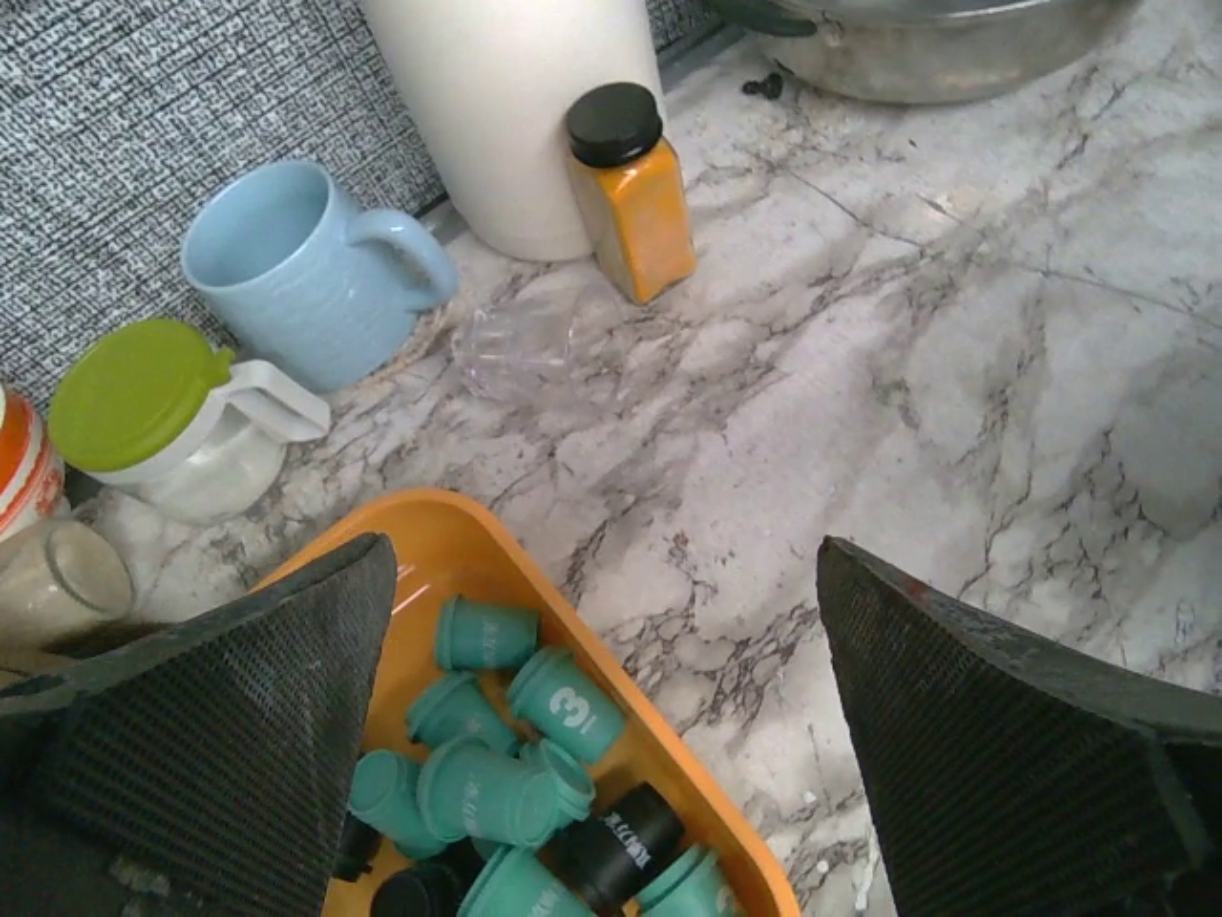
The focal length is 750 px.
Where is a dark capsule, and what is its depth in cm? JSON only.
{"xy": [621, 831], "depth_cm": 26.6}
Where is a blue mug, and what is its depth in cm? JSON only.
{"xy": [306, 268], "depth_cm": 36.4}
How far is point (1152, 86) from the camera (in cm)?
41.2
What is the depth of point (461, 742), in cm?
27.3
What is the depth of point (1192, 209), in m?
0.37
